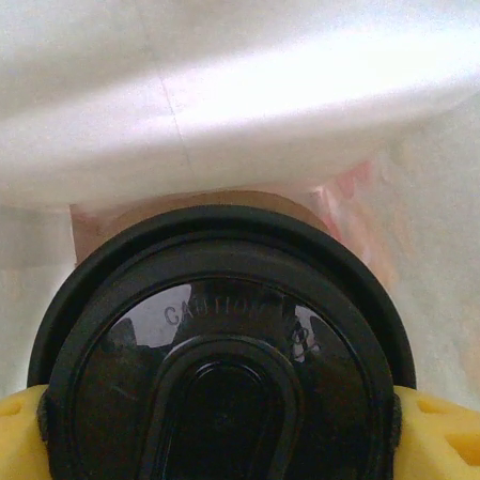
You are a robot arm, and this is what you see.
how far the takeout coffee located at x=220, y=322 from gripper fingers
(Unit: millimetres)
about 25 millimetres
